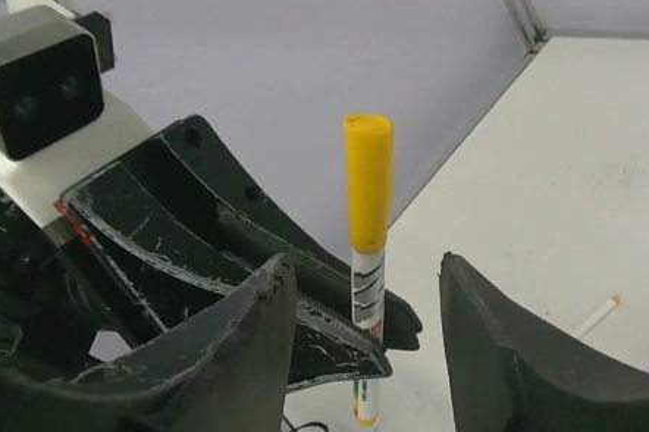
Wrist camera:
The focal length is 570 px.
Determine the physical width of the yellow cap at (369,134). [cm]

1.2

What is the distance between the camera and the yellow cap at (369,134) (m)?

0.136

